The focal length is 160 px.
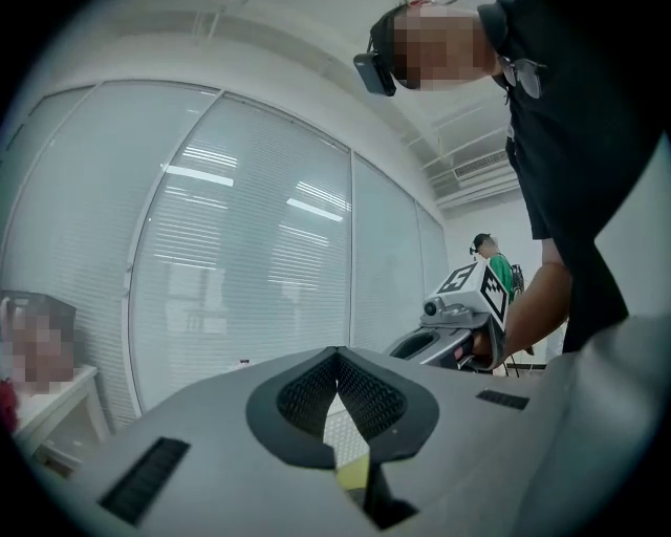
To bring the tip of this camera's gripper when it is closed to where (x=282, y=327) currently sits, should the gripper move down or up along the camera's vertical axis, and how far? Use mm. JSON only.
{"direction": "down", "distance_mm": 216}

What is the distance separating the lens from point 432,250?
184.0 cm

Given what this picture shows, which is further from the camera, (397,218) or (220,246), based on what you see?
(397,218)

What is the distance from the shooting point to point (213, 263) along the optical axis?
54.5 cm

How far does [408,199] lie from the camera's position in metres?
1.605

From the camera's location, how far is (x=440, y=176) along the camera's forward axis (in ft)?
7.107

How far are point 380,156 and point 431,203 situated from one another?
122.0 cm

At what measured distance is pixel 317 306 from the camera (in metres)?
0.817

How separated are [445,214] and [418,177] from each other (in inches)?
36.32

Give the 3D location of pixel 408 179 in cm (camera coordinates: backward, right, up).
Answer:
(-171.1, 89.2, 112.8)

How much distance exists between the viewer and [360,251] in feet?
3.404

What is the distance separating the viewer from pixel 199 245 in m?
0.513

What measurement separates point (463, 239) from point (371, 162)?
6.638 feet

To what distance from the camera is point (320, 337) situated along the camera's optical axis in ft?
2.657

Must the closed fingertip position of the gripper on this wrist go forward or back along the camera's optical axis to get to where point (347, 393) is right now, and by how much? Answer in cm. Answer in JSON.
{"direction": "back", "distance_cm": 2.7}

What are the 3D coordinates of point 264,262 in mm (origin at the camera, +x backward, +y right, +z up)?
(-680, -325, 35)

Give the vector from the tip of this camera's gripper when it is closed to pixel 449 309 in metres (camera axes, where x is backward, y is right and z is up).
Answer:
(-0.049, 0.123, 0.007)

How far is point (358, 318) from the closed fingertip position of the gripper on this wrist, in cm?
89.8

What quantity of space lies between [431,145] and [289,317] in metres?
2.894

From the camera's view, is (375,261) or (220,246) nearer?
(220,246)

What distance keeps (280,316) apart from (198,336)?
0.359 m

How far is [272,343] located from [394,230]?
126.0cm

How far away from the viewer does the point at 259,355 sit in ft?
2.030

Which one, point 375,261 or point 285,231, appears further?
point 375,261

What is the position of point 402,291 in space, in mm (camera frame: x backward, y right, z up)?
(-1301, 565, -178)

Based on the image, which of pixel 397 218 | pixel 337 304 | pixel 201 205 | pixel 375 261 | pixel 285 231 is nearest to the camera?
pixel 201 205

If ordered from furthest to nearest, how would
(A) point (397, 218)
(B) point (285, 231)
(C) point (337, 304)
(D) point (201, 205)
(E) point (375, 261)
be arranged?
(A) point (397, 218)
(E) point (375, 261)
(C) point (337, 304)
(B) point (285, 231)
(D) point (201, 205)
